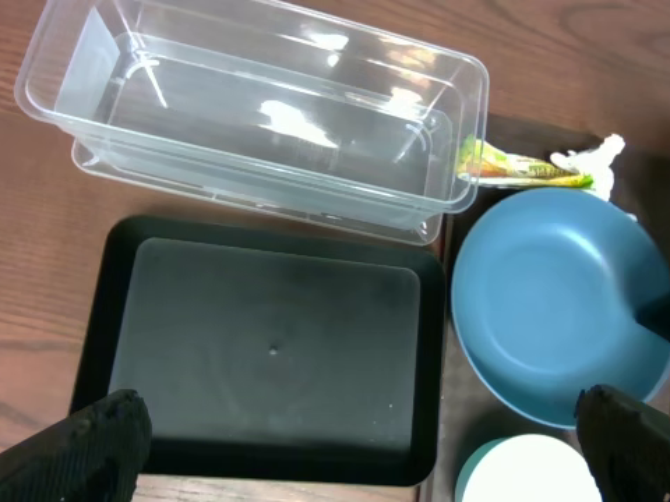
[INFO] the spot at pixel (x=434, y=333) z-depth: 15.7 inches
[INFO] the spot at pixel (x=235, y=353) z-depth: 15.0 inches
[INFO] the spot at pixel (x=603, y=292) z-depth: 16.7 inches
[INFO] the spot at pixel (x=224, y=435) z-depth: 14.4 inches
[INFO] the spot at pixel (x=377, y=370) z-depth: 15.4 inches
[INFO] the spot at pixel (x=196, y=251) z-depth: 15.5 inches
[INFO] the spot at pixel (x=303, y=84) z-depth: 17.0 inches
